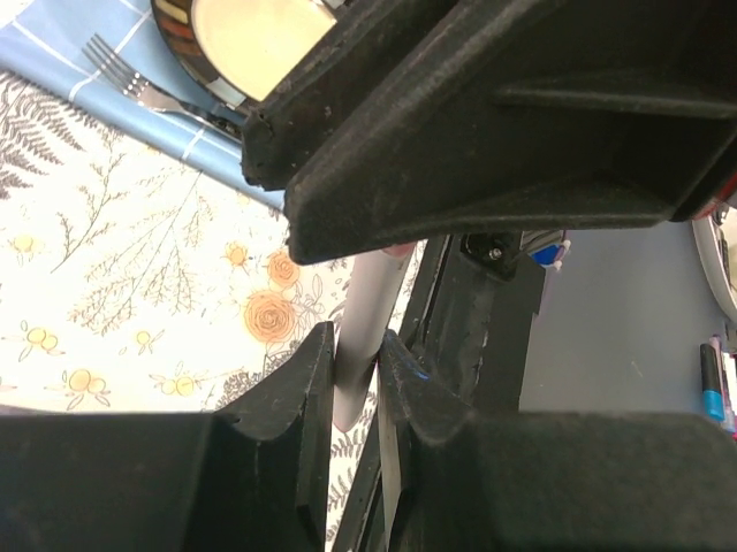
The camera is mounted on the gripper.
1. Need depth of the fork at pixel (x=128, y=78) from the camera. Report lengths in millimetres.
Around 342 millimeters
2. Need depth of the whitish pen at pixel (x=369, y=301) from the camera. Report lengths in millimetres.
Around 115 millimeters
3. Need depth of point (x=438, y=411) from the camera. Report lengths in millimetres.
Around 78 millimeters
